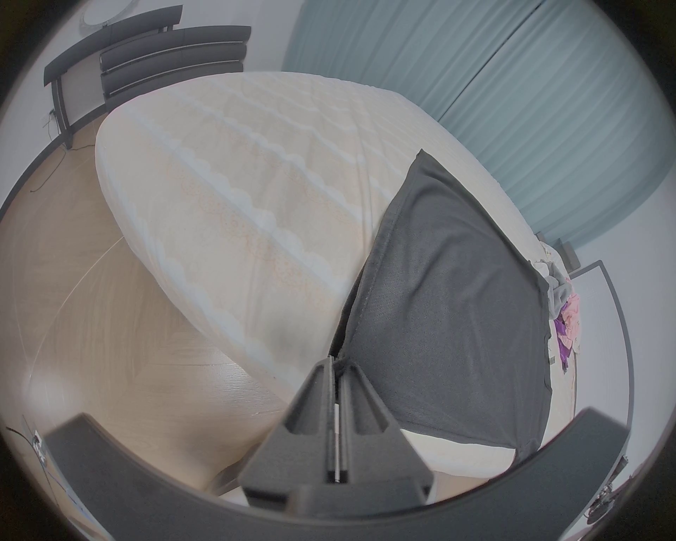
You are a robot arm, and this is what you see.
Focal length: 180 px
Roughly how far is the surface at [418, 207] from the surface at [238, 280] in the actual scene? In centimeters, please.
About 22.9 centimeters.
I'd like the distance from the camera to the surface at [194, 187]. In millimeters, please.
About 123 millimeters.
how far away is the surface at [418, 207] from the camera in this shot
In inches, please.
About 9.0 inches.
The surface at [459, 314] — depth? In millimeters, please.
About 175 millimeters.
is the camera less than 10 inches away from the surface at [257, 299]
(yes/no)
Yes.
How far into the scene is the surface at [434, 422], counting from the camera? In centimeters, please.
About 11.8 centimeters.
